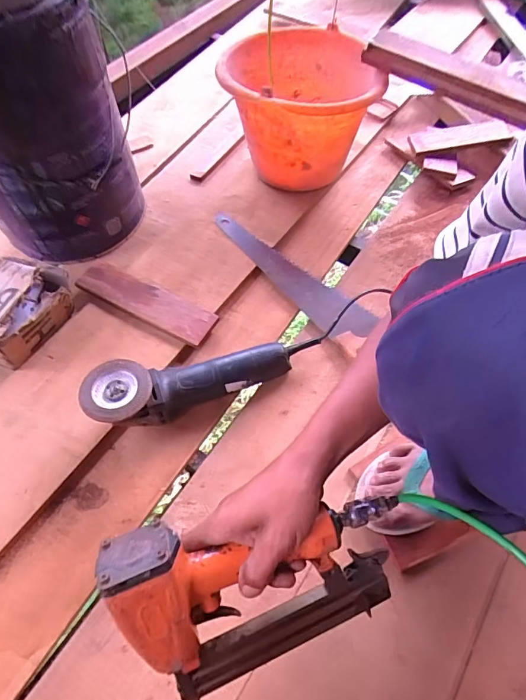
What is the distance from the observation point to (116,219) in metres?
0.763

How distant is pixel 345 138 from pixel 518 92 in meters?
0.285

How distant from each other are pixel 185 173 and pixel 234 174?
0.347 feet

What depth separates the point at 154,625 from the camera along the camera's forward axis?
33.6 centimetres

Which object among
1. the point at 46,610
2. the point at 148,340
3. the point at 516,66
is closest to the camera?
the point at 46,610

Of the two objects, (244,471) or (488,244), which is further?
(244,471)

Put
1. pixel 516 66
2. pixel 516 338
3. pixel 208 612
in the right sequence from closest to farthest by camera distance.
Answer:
pixel 516 338 → pixel 208 612 → pixel 516 66

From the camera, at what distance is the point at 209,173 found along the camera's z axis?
89.8cm

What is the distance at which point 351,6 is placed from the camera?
2.972 feet

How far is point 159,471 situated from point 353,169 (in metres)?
0.715

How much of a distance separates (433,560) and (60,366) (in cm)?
58.3

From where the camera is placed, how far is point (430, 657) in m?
0.487

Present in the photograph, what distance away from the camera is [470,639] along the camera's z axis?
49.2 centimetres

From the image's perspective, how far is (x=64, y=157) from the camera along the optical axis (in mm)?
619

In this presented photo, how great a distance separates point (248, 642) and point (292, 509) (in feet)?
0.473

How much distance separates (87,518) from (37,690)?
180mm

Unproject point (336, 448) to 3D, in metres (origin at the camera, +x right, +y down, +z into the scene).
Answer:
(0.063, 0.085, 0.379)

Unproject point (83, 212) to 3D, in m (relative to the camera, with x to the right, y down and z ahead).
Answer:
(-0.289, -0.222, 0.708)

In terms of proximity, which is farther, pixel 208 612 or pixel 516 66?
pixel 516 66

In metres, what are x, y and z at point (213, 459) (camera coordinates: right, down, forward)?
(-0.069, 0.152, 0.609)

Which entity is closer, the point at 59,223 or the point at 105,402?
the point at 105,402

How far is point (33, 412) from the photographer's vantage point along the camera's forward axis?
2.062 ft

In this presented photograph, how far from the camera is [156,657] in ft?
1.134
